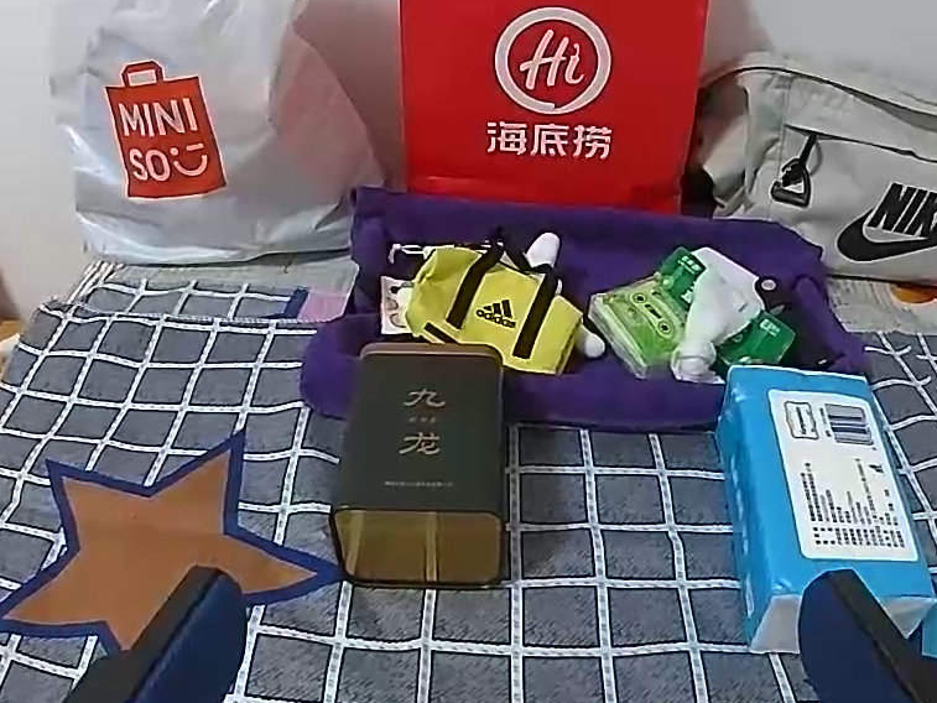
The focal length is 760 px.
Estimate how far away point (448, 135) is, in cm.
57.6
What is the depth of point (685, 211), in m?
0.668
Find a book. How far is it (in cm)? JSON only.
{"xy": [421, 480], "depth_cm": 34.4}
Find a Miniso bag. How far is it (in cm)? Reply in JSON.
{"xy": [208, 128], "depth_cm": 47.1}
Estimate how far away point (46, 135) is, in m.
0.664
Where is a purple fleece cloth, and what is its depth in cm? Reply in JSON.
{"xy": [607, 245], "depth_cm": 60.7}
